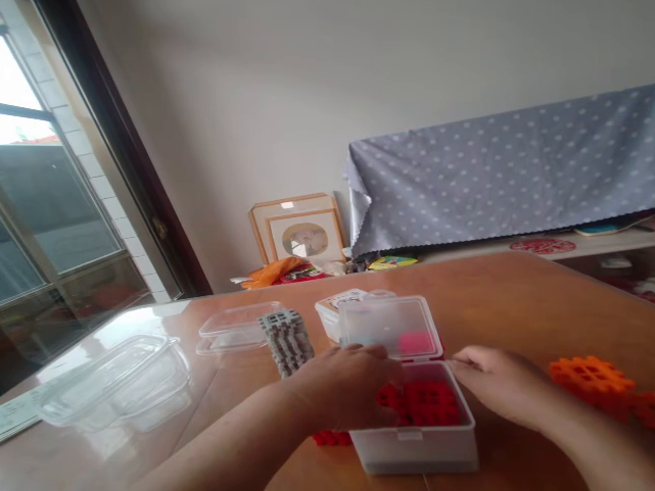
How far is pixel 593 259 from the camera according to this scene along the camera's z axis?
5.324 feet

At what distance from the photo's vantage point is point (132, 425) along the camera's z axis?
47.8 centimetres

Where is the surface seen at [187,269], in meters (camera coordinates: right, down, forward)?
(-0.715, 0.159, 1.658)

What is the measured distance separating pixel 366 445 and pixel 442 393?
0.115 meters

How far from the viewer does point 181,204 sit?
180.5 cm

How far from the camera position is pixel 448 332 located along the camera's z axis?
56.7 centimetres

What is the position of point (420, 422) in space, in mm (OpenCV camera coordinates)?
(98, 250, 363)

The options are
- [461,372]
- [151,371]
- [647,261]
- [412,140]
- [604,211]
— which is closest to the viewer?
[461,372]

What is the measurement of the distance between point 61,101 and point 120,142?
0.325 meters

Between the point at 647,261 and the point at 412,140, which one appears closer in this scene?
the point at 412,140

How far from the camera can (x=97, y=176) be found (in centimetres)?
152.1

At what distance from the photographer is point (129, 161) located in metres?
1.444

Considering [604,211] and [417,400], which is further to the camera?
[604,211]

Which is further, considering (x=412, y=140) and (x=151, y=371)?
(x=412, y=140)

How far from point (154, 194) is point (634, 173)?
84.72 inches

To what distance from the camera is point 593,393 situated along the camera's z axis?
0.337 metres

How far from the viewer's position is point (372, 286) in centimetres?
81.7

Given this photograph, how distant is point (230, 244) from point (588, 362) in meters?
1.721

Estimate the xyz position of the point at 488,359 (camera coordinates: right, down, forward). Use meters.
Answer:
(0.170, 0.161, 0.359)

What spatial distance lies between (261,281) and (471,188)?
114.4 cm

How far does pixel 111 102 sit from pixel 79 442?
1597 millimetres

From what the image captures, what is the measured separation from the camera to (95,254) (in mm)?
3927

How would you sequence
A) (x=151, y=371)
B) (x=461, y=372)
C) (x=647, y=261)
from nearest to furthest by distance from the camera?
(x=461, y=372) < (x=151, y=371) < (x=647, y=261)
